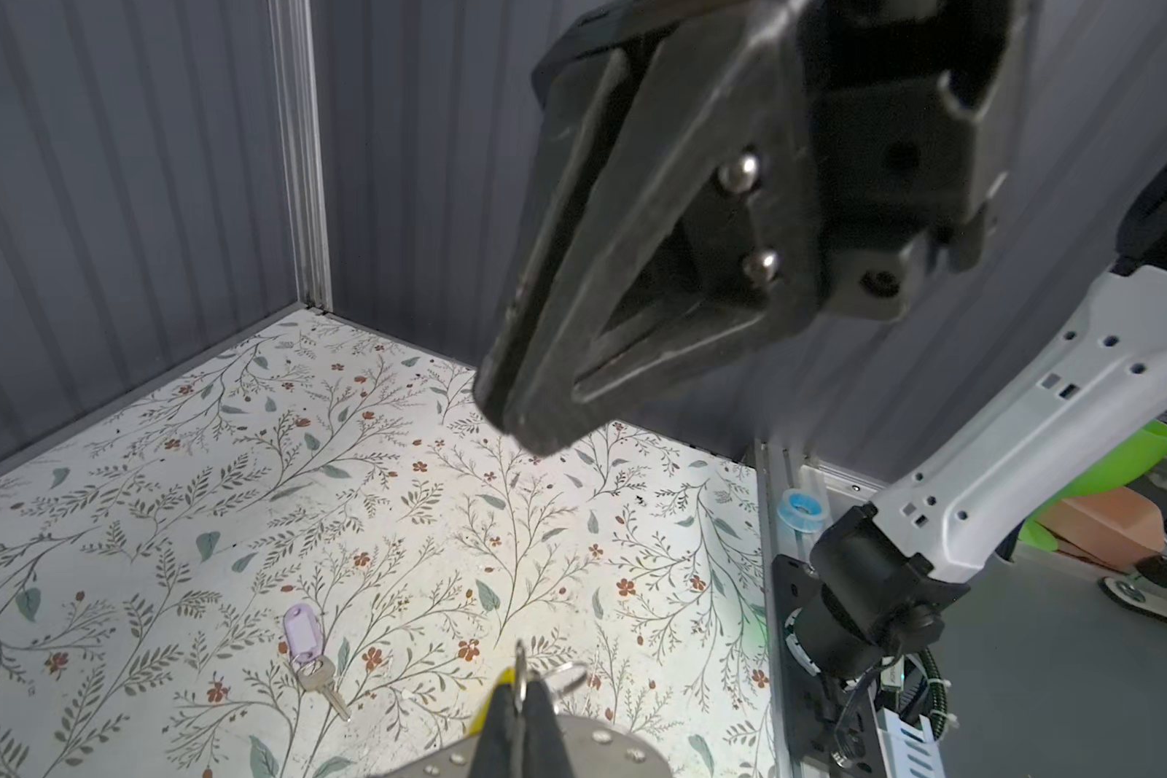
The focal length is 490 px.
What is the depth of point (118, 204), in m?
0.515
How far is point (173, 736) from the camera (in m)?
0.325
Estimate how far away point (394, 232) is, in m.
0.733
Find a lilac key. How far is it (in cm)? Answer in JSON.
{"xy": [299, 620], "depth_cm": 39.5}
